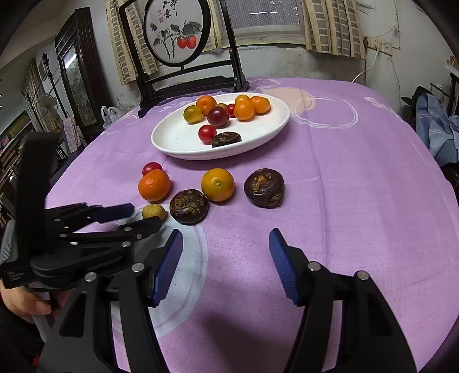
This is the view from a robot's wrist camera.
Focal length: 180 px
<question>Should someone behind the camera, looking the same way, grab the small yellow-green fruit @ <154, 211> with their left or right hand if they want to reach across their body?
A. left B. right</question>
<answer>B</answer>
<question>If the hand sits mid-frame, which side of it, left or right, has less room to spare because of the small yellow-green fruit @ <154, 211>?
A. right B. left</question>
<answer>B</answer>
